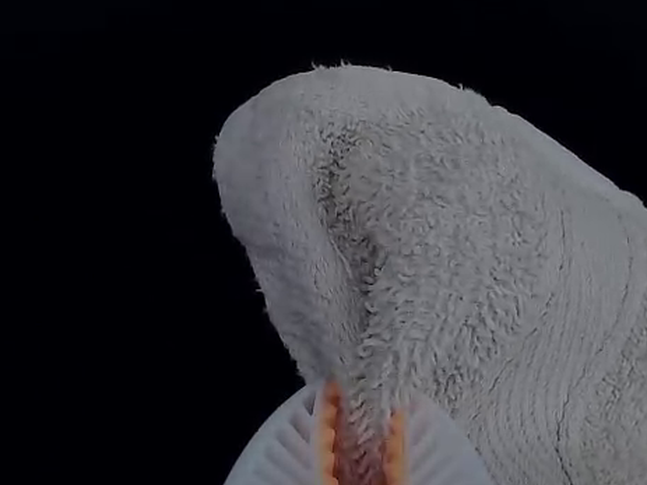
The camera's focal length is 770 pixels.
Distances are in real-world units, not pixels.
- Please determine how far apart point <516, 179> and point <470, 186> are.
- 0.011 m
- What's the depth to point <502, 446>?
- 0.133 m
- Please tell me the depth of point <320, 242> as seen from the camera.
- 0.136 m
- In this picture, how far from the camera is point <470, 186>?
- 0.145 m
